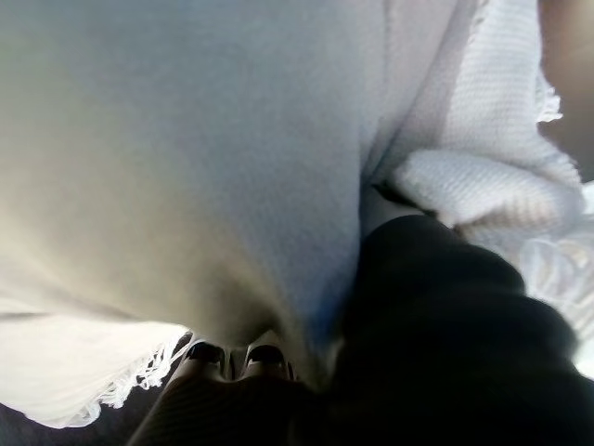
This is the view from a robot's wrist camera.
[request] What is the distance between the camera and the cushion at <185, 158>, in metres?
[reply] 0.06
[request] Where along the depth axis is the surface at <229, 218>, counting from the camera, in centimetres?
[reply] 6
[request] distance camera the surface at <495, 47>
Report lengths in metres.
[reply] 0.08
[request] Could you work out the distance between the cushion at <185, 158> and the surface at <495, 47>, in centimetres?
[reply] 9
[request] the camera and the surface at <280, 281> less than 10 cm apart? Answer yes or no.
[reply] Yes
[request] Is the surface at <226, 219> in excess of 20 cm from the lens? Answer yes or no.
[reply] No
